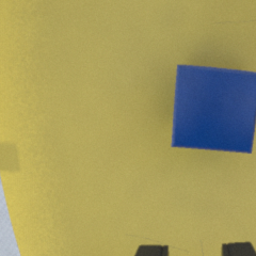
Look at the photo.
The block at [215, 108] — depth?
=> 14.3 centimetres
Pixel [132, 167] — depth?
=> 20.0 centimetres
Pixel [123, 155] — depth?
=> 20.0 centimetres
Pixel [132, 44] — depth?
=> 18.4 centimetres
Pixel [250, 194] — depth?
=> 18.7 centimetres
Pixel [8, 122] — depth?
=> 21.2 centimetres
